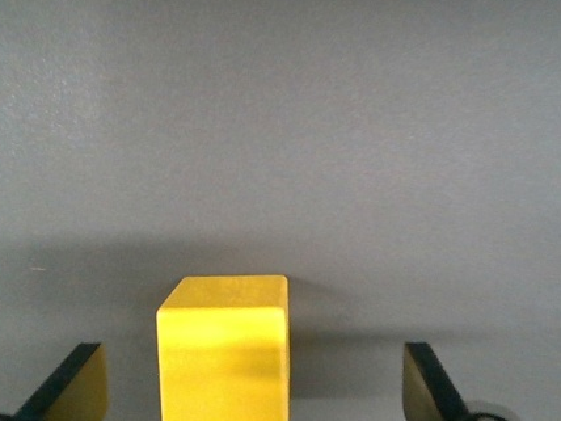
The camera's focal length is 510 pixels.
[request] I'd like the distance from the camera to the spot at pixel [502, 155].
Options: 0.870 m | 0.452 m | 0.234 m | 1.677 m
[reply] 0.234 m
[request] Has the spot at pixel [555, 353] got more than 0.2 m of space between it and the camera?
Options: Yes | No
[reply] Yes
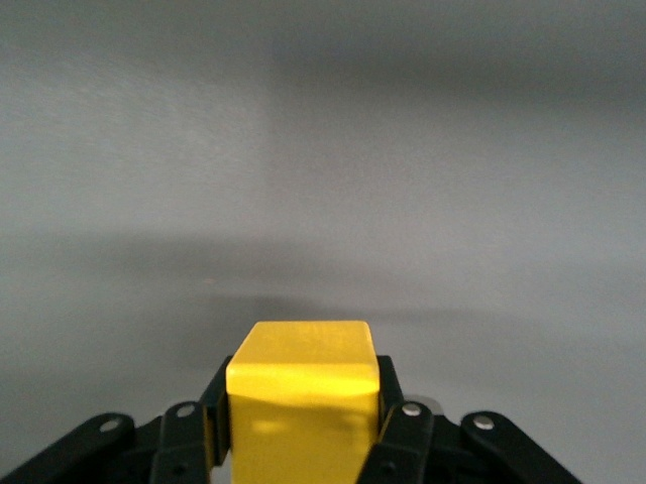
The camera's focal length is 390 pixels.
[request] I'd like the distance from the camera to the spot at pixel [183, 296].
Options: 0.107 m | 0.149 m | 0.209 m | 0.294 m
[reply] 0.294 m
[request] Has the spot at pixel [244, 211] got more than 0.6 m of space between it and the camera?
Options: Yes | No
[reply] No
